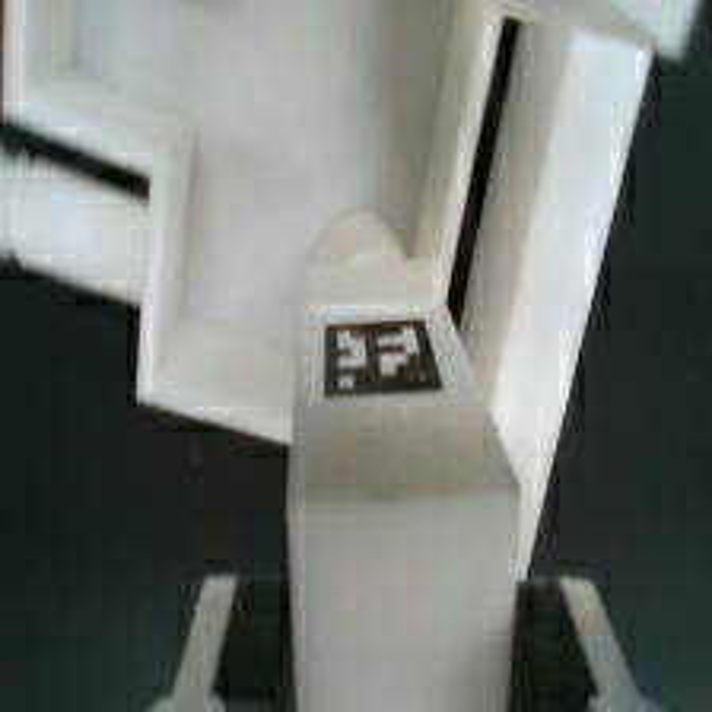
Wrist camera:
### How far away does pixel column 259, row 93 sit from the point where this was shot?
14 cm

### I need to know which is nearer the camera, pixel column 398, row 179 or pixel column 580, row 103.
Pixel column 580, row 103

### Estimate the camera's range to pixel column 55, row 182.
13 cm

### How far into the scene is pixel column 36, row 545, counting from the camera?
16 cm

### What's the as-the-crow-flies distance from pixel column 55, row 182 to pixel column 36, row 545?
7 cm

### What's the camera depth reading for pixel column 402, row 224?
15 cm

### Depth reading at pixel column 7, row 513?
16 cm

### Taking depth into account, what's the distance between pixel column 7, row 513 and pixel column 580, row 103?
18 cm

